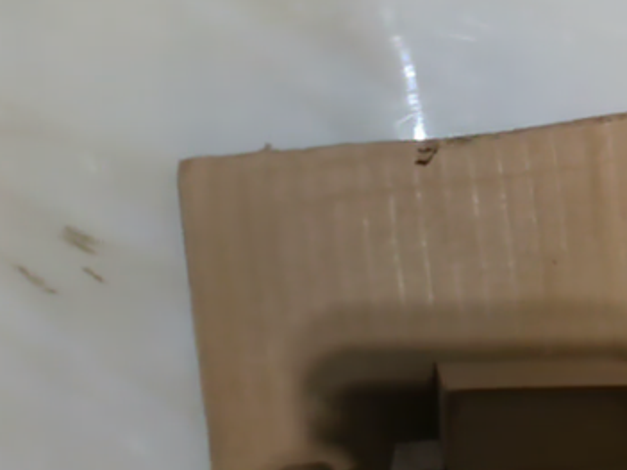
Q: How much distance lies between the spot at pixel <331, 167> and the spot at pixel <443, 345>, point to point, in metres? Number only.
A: 0.059
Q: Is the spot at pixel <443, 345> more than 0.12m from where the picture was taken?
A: yes
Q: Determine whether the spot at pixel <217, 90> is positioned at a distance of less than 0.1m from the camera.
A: no
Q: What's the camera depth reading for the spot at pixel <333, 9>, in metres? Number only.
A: 0.236
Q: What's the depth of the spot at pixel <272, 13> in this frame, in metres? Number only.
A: 0.237
